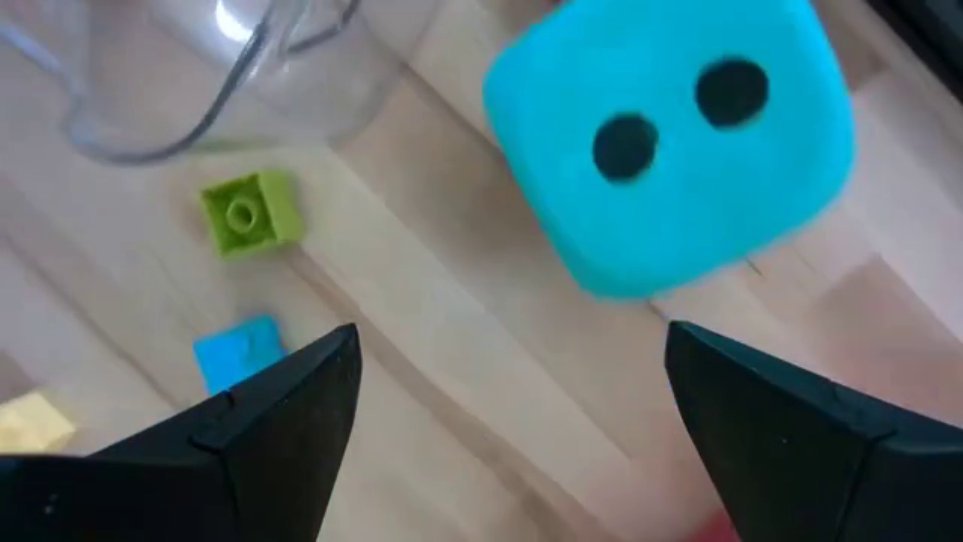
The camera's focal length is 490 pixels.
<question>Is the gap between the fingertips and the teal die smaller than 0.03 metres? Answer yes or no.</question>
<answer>no</answer>
